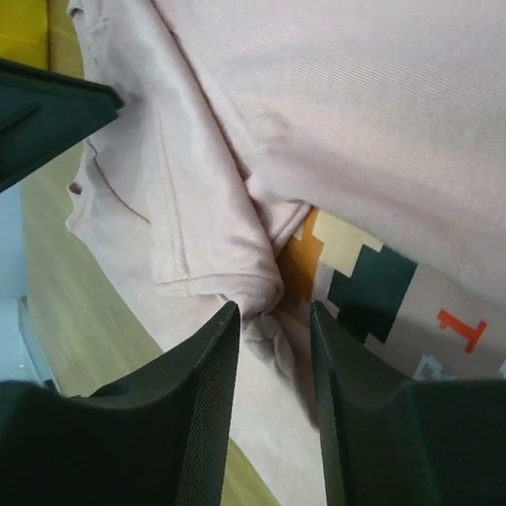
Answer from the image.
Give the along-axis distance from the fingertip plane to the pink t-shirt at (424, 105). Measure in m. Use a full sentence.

Only counting the approach direction, the pink t-shirt at (424, 105) is forward of the fingertip plane by 0.024 m.

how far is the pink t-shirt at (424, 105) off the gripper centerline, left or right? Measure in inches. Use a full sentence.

Seen from the wrist camera, the pink t-shirt at (424, 105) is offset from the fingertips by 1.7 in right.

